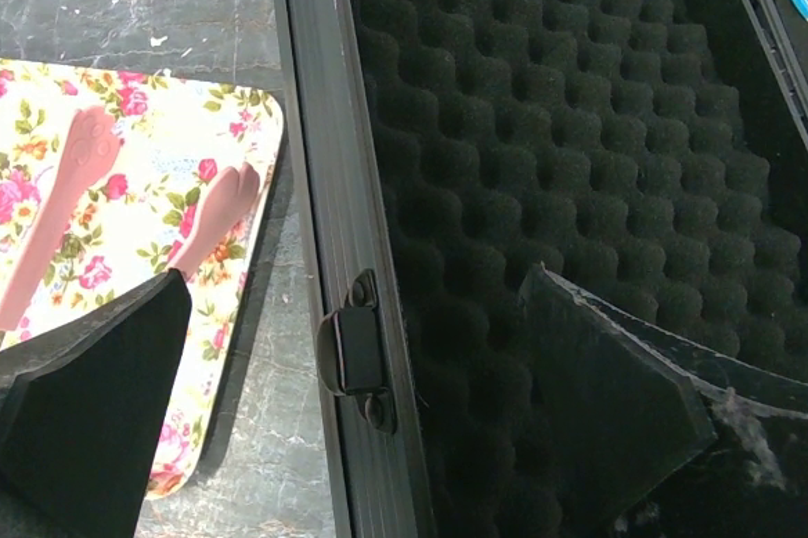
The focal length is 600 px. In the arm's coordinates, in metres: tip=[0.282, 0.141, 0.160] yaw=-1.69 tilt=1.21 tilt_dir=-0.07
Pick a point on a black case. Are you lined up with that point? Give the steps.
Black case: at (776, 54)
Where the gripper would land if lowered straight down: (354, 283)
Gap right in the image: about 0.165 m
Gap up in the image: about 0.112 m
Image right, in the arm's axes = (cos(yaw), sin(yaw)) = (cos(-1.69), sin(-1.69)) = (-0.119, -0.993)
Image up, in the arm's axes = (-sin(yaw), cos(yaw)) = (0.993, -0.119)
Move = gap right * image right + gap up * image up = 0.165 * (-0.119, -0.993) + 0.112 * (0.993, -0.119) = (0.092, -0.177) m
Target = tip + move = (0.282, 0.141) + (0.092, -0.177) = (0.374, -0.036) m
Distance to move = sqrt(0.092^2 + (-0.177)^2) = 0.199 m
Lined up (within 0.02 m)? 0.199 >= 0.02, so no
